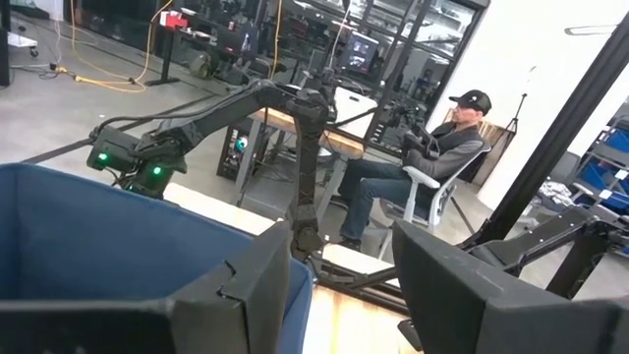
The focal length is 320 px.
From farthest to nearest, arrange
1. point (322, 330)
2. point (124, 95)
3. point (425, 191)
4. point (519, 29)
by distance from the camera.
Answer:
point (519, 29) → point (124, 95) → point (425, 191) → point (322, 330)

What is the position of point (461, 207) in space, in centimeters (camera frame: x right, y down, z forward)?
(182.0, 35.1, 398.1)

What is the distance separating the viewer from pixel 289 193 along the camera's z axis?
2.448 metres

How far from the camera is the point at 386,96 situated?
2104mm

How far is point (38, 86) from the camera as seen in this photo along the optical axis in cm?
284.6

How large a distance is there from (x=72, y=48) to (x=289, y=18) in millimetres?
2777

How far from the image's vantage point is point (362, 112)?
2.048 meters

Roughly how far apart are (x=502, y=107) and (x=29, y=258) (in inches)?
184.45

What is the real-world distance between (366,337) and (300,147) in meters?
0.417

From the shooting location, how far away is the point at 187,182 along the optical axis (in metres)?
2.347

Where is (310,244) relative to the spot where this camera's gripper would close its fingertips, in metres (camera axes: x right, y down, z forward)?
(-0.025, 0.125, 0.607)

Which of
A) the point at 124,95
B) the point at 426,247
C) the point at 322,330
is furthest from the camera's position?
the point at 124,95

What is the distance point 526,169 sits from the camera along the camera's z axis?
617 millimetres

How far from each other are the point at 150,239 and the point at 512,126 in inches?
180.08

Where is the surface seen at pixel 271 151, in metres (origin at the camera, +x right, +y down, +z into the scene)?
(-0.395, -0.248, 2.815)

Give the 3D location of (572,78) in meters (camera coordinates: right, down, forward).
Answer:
(2.899, -1.153, 3.560)

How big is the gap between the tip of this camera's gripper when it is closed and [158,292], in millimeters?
396

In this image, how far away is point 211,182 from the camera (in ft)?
8.082

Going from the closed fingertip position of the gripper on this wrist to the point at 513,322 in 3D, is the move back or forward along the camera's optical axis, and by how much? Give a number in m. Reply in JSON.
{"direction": "back", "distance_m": 0.059}

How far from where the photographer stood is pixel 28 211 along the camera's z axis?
388 millimetres

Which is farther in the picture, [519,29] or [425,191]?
[519,29]

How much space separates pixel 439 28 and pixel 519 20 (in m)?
0.896

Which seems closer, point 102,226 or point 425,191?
point 102,226

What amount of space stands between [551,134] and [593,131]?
4.212 meters

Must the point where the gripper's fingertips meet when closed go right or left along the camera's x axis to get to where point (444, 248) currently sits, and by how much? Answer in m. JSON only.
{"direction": "right", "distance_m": 0.023}

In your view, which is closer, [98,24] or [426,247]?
[426,247]

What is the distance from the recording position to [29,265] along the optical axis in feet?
1.333
